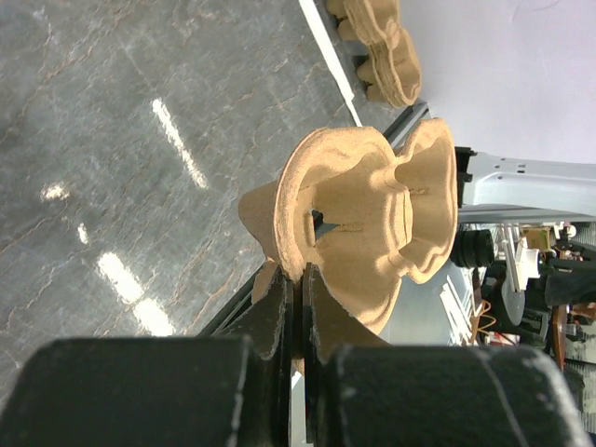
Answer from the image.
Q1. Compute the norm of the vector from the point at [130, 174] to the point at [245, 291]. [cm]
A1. 17.0 centimeters.

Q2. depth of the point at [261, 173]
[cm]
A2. 41.8 centimeters.

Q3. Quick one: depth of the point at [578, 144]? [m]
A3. 0.709 meters.

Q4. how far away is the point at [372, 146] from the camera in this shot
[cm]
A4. 17.0 centimeters.

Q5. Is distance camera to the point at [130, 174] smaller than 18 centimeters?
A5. No.

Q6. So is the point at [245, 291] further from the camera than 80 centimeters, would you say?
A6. No.

